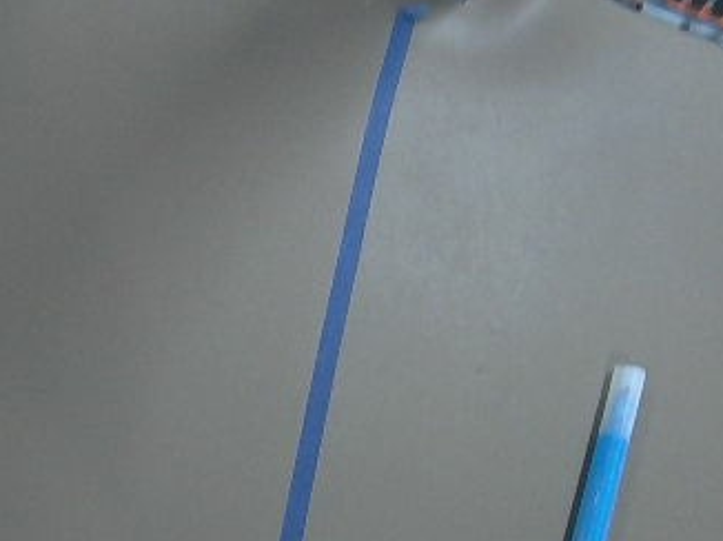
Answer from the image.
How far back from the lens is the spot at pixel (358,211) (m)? Roughly 0.500 meters from the viewpoint.
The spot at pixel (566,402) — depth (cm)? Roughly 50.3 centimeters from the viewpoint.
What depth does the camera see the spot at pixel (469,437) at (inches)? It's roughly 19.0 inches from the lens.
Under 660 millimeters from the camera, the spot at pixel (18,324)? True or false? True.
